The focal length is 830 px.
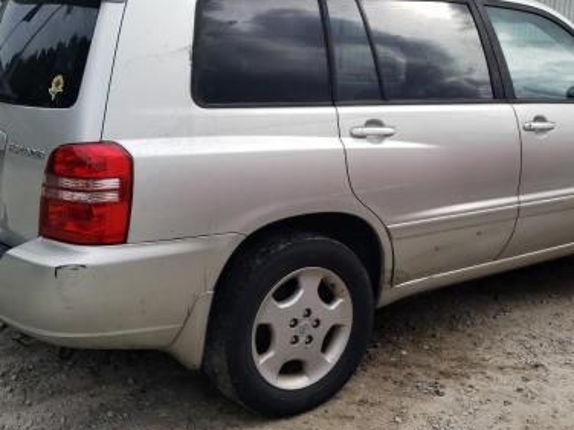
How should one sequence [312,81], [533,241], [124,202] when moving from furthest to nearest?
[533,241] > [312,81] > [124,202]

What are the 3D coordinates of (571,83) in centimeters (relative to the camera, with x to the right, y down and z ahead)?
(149, -69, 423)

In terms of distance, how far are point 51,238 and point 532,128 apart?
2.29 m

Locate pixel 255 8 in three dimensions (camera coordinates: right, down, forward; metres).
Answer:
(-0.12, -0.80, 3.20)

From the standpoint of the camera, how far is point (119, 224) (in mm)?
2797

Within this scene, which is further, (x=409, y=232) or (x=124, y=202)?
(x=409, y=232)

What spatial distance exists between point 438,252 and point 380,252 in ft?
1.12

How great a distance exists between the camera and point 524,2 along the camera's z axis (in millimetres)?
4107

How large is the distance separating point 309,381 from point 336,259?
51 cm

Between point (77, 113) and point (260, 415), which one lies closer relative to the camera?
point (77, 113)

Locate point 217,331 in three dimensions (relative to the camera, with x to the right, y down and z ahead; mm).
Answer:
(-255, 432, 3107)

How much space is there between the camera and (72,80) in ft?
9.44

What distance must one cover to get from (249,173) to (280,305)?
0.55 metres

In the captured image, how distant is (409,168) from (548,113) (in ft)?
3.31

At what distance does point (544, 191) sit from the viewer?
402 cm

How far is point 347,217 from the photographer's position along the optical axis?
3.38m

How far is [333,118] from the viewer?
3269 mm

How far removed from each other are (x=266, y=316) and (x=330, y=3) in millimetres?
1312

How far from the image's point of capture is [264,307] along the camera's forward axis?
3.16m

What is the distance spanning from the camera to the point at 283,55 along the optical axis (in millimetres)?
3226

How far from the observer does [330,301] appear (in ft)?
11.2

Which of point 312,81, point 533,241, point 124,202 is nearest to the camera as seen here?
point 124,202

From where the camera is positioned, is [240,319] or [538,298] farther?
[538,298]
